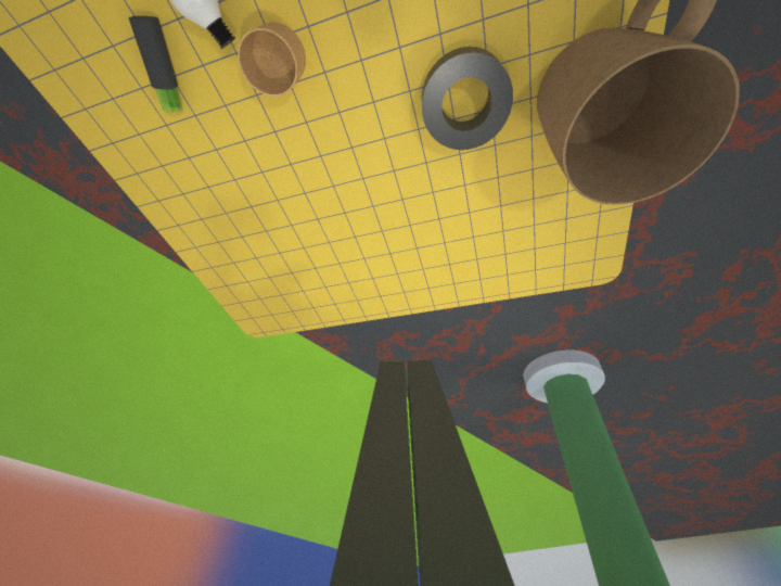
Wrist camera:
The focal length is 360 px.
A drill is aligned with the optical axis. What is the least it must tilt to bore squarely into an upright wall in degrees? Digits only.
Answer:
46
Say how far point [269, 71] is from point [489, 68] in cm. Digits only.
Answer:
14.3
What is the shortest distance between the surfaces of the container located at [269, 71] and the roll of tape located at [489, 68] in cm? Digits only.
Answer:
7.9
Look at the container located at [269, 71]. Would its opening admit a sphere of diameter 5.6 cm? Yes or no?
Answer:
No
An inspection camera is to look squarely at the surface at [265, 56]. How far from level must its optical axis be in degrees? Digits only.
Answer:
90
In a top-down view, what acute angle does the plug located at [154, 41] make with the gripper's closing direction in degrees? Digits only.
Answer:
84
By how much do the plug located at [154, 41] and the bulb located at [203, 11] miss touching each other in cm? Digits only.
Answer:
2.1
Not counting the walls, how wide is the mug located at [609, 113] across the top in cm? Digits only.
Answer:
7.5
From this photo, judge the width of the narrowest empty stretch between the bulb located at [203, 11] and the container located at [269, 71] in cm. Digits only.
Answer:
0.7
